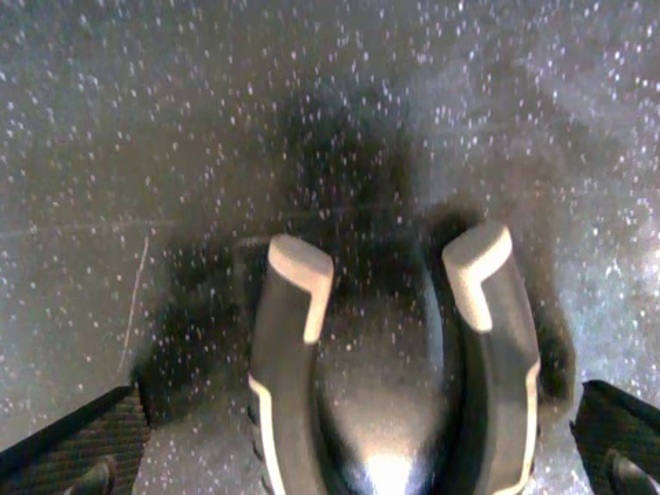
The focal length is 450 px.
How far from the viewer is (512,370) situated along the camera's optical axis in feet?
0.270

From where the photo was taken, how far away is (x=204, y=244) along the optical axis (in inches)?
3.52

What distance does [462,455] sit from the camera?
9.3 centimetres

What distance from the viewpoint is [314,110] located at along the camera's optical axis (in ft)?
0.273

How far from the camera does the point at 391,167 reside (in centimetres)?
8.5

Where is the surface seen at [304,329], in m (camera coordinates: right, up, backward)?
(-0.004, -0.015, -0.080)

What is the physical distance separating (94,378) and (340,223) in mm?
63

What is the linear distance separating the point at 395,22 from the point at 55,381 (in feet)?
0.330

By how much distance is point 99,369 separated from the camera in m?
0.097

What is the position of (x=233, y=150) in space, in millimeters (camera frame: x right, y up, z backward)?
(-18, 18, -85)

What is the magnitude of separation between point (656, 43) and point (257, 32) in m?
0.074

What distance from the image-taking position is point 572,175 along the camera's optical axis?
0.085 m

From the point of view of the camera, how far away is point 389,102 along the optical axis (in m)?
0.083

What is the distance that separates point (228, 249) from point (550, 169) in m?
0.065

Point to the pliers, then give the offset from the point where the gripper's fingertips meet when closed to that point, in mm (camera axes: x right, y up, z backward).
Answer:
(285, 338), offset (-12, 20, 16)
